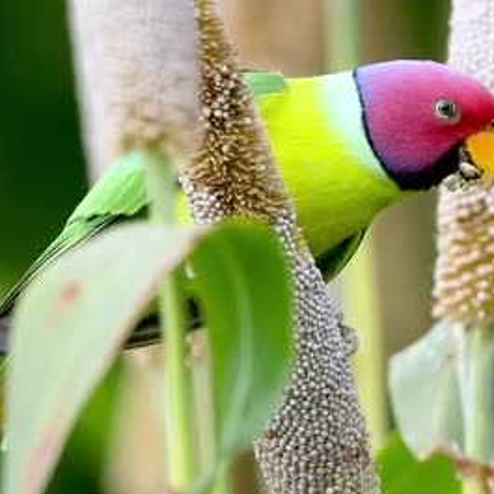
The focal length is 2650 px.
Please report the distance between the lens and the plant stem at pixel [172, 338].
69.7 centimeters
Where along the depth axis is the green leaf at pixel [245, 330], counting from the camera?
74.0 centimeters
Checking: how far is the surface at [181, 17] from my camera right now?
70.2 centimeters
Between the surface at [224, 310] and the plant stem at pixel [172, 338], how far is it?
4.6 centimeters
